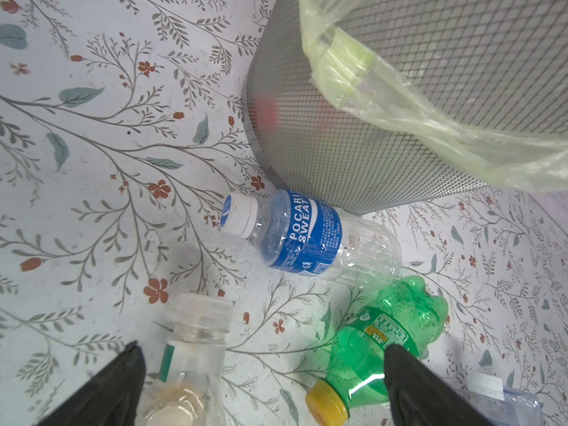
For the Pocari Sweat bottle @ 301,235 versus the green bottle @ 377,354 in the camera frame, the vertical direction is up.
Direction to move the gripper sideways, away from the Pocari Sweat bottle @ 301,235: left.
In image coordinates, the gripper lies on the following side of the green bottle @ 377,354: left.
